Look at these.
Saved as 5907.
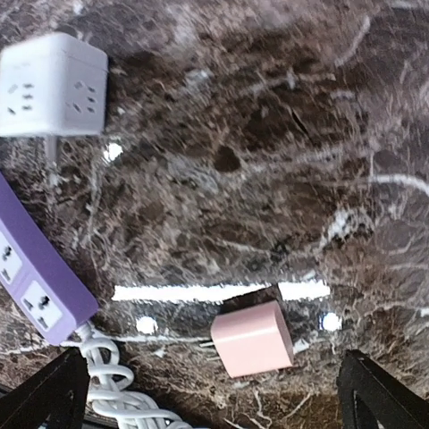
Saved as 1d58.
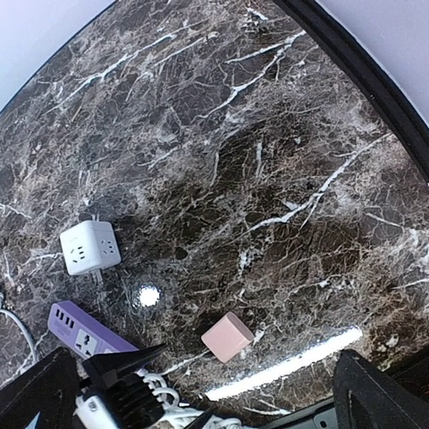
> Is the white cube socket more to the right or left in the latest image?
Left.
